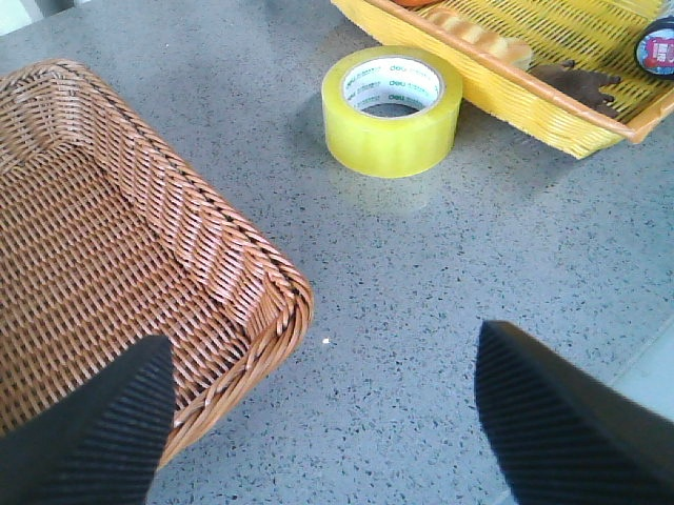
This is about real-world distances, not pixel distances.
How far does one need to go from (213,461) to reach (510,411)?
23.9cm

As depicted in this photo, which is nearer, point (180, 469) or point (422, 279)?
point (180, 469)

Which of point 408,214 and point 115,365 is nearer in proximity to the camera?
point 115,365

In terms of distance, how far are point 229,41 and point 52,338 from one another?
346 millimetres

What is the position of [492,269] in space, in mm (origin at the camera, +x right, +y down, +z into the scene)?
(106, 28, 355)

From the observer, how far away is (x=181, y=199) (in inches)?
13.30

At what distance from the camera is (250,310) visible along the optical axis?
31.4 centimetres

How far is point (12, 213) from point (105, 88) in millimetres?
117

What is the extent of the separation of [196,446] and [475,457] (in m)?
0.156

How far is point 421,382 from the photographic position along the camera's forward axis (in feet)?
1.018

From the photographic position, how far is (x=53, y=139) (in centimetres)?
43.4

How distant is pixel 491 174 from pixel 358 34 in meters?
0.228

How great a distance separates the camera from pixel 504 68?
0.383 meters

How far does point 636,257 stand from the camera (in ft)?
1.160

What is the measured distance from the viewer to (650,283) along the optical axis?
1.120ft

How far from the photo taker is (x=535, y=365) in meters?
0.088

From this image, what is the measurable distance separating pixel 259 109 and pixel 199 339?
9.19 inches

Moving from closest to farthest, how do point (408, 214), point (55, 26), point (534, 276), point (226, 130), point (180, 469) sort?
point (180, 469) → point (534, 276) → point (408, 214) → point (226, 130) → point (55, 26)

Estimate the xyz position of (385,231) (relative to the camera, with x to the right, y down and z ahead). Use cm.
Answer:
(3.6, 0.2, 37.9)

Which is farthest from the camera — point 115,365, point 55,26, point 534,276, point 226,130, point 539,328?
point 55,26

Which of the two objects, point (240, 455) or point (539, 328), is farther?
point (539, 328)

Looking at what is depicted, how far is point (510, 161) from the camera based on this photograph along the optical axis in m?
0.415

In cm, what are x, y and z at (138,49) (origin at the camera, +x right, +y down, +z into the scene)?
(-20.6, -18.6, 53.9)
